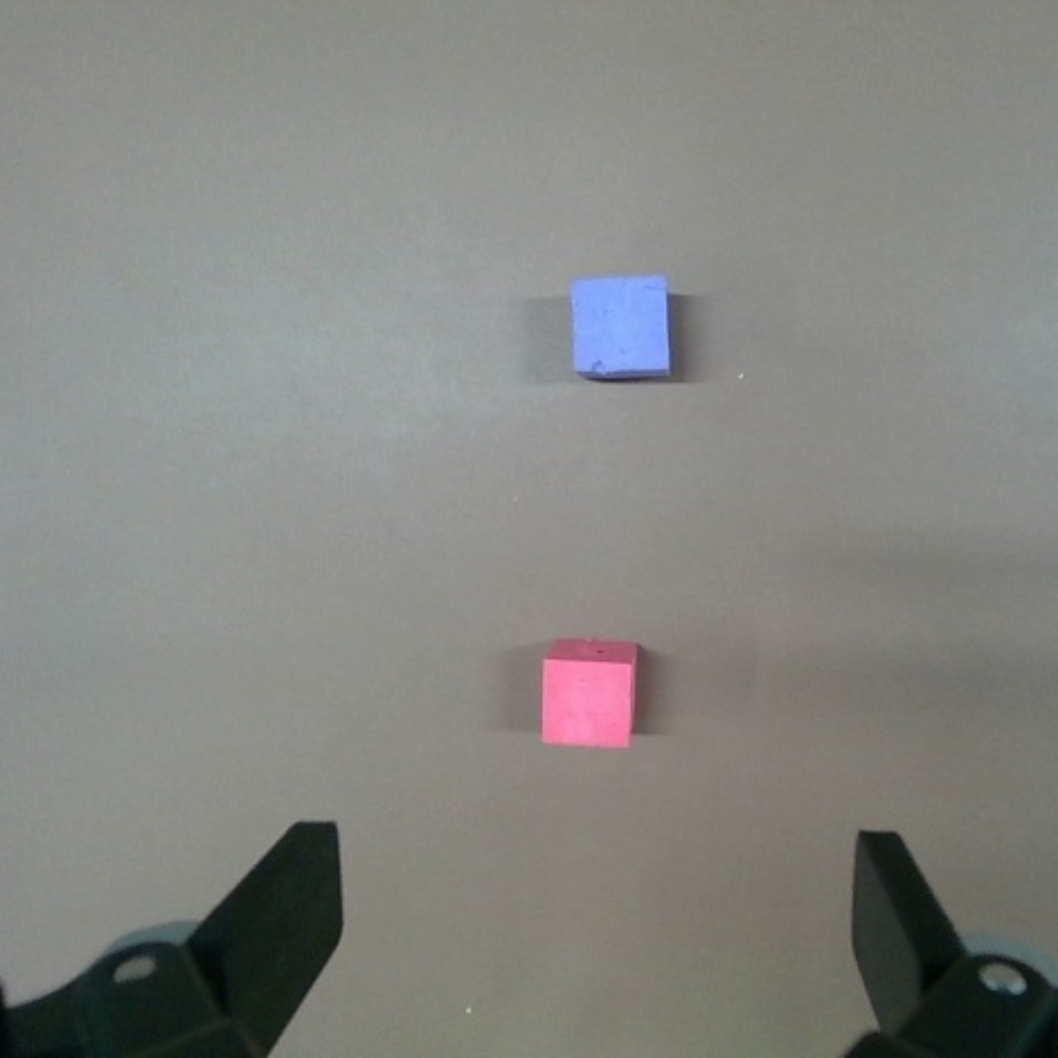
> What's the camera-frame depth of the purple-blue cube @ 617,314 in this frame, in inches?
21.9 inches
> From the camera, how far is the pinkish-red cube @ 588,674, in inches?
23.1 inches
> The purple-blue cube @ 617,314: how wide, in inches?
2.3 inches
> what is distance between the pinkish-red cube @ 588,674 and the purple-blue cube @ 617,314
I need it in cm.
23.7 centimeters
